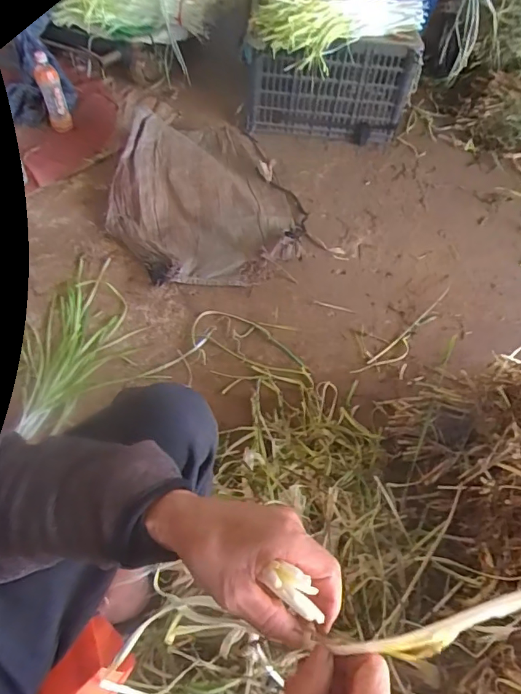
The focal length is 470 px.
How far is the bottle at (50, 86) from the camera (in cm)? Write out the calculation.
Endpoints: (37, 50), (66, 131)
Real size ≈ 26.3 cm
Size in the image = √((66 - 37)² + (131 - 50)²) = 86 px
Depth = focal length × real size / size in the image = 470 × 26.3 / 86 = 143.7 cm
